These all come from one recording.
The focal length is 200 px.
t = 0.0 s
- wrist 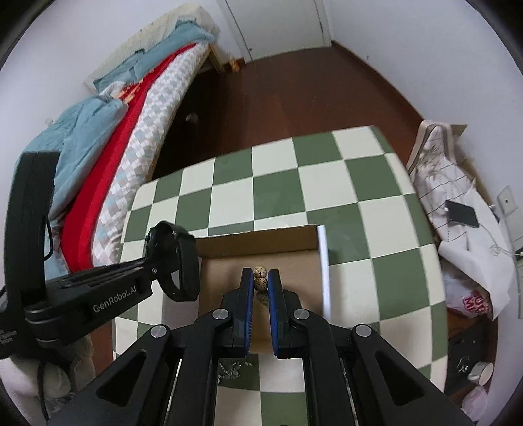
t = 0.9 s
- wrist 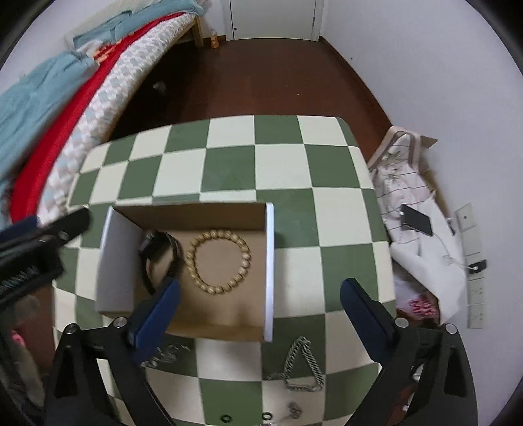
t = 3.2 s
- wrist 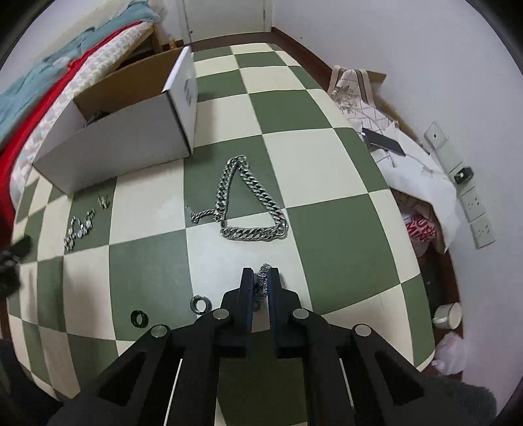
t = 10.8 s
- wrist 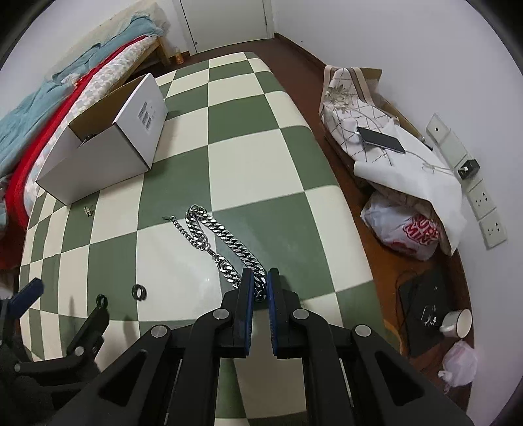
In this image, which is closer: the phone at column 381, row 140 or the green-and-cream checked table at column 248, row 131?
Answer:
The green-and-cream checked table
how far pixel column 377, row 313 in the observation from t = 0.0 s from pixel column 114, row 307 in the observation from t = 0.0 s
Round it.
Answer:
~26 centimeters
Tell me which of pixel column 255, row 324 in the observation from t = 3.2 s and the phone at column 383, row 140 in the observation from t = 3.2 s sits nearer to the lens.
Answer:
Pixel column 255, row 324 in the observation from t = 3.2 s
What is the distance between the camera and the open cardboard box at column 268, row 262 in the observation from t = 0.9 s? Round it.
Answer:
~16 centimeters
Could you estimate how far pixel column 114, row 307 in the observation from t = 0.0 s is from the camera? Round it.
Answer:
~8 centimeters
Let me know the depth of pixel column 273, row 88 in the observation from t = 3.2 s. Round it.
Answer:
~21 centimeters
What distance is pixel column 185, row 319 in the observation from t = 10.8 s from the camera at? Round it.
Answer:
~13 centimeters
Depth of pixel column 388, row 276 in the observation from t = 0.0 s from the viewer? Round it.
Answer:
~21 centimeters
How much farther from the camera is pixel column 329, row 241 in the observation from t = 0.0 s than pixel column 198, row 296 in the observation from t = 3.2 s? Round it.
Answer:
13 centimeters
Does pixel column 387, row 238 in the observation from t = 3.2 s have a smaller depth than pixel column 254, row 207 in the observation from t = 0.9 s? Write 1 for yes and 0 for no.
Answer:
1
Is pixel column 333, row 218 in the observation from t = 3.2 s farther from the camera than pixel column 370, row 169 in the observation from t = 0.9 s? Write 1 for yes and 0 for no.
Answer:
0
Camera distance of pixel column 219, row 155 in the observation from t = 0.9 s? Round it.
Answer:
~29 centimeters
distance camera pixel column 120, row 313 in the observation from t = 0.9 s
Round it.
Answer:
~18 centimeters
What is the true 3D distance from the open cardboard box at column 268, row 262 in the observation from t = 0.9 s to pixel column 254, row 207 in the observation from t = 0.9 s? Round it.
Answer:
~6 centimeters
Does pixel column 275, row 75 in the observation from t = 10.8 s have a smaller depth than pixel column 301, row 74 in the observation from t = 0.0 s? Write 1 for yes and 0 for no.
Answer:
1
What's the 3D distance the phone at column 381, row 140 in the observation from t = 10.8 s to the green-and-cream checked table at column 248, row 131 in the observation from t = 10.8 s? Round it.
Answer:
~49 centimeters
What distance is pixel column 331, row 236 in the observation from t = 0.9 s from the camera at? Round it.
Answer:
~24 centimeters
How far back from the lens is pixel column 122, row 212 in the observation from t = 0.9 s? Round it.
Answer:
~20 centimeters
